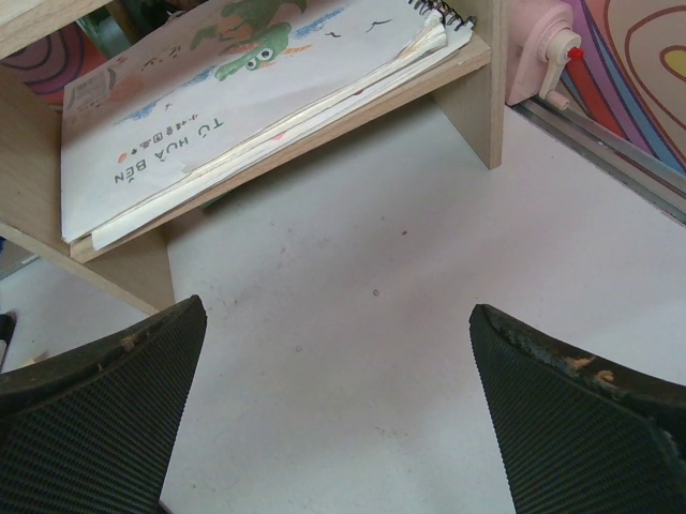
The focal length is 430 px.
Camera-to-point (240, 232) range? 16.4 in
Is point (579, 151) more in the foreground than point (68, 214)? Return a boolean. False
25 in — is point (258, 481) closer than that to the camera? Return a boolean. True
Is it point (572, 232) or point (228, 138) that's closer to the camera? Point (228, 138)
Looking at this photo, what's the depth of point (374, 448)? 11.5 in
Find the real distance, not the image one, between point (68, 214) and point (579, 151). 15.8 in
